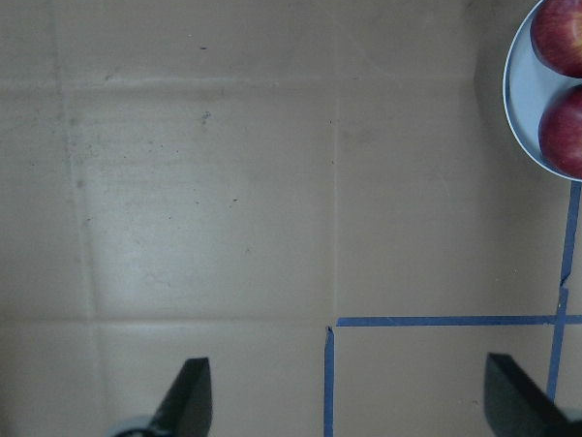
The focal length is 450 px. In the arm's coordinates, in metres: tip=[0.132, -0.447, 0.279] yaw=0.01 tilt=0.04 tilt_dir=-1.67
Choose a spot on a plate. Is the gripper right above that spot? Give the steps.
Plate: at (530, 83)
Going straight down, the gripper lands at: (325, 221)
Error right in the picture ≈ 0.184 m
Error up in the picture ≈ 0.125 m
Picture right, in the arm's axes = (cos(yaw), sin(yaw)) = (cos(0.01), sin(0.01)) = (1.000, 0.010)
Picture up, in the arm's axes = (-sin(yaw), cos(yaw)) = (-0.010, 1.000)
Move = error right × picture right + error up × picture up = 0.184 × (1.000, 0.010) + 0.125 × (-0.010, 1.000) = (0.183, 0.127) m
Goal = tip + move = (0.132, -0.447) + (0.183, 0.127) = (0.315, -0.320) m
Distance to move = √(0.183² + 0.127²) = 0.223 m
Lined up (within 0.02 m)? 0.223 ≥ 0.02, so no
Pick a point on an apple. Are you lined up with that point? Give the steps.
Apple: at (579, 122)
Going straight down, the gripper lands at: (325, 221)
Error right in the picture ≈ 0.201 m
Error up in the picture ≈ 0.088 m
Picture right, in the arm's axes = (cos(yaw), sin(yaw)) = (cos(0.01), sin(0.01)) = (1.000, 0.010)
Picture up, in the arm's axes = (-sin(yaw), cos(yaw)) = (-0.010, 1.000)
Move = error right × picture right + error up × picture up = 0.201 × (1.000, 0.010) + 0.088 × (-0.010, 1.000) = (0.200, 0.090) m
Goal = tip + move = (0.132, -0.447) + (0.200, 0.090) = (0.332, -0.357) m
Distance to move = √(0.200² + 0.090²) = 0.219 m
Lined up (within 0.02 m)? 0.219 ≥ 0.02, so no
